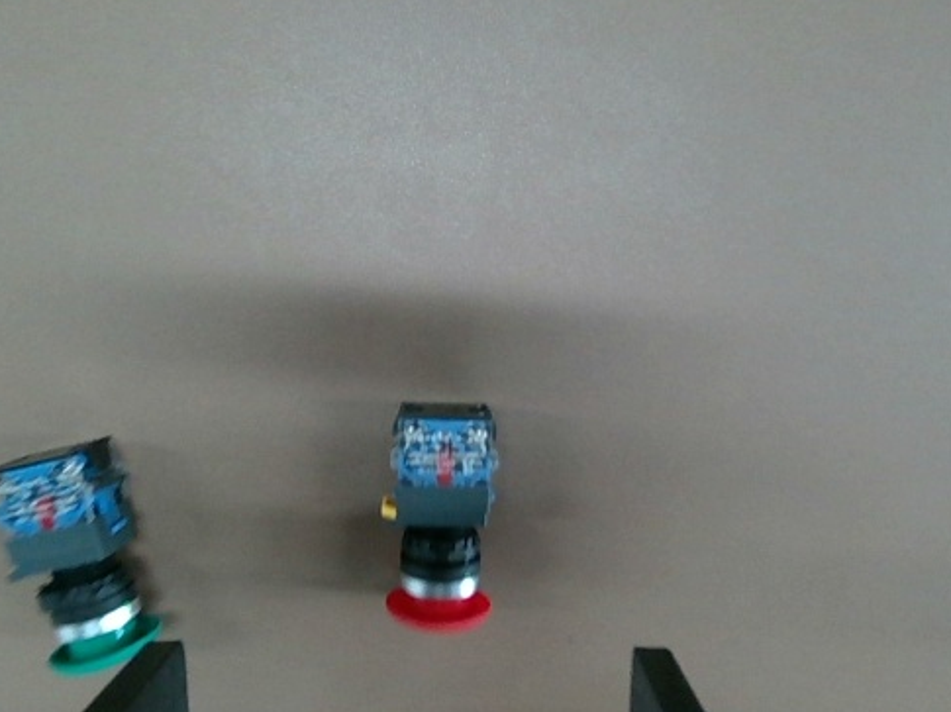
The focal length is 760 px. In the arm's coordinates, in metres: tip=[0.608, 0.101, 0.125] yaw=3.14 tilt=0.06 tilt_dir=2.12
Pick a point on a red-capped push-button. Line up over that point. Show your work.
Red-capped push-button: at (442, 505)
Where the gripper would land: (421, 516)
Offset right in the image ≈ 0.007 m
Offset up in the image ≈ 0.003 m
Image right, in the arm's axes = (cos(yaw), sin(yaw)) = (cos(3.14), sin(3.14)) = (-1.000, 0.002)
Image up, in the arm's axes = (-sin(yaw), cos(yaw)) = (-0.002, -1.000)
Move = offset right · image right + offset up · image up = 0.007 · (-1.000, 0.002) + 0.003 · (-0.002, -1.000) = (-0.007, -0.003) m
Goal = tip + move = (0.608, 0.101) + (-0.007, -0.003) = (0.601, 0.098) m
Length of the move = √((-0.007)² + (-0.003)²) = 0.008 m
Lined up already (within 0.02 m)? 0.008 < 0.02, so yes
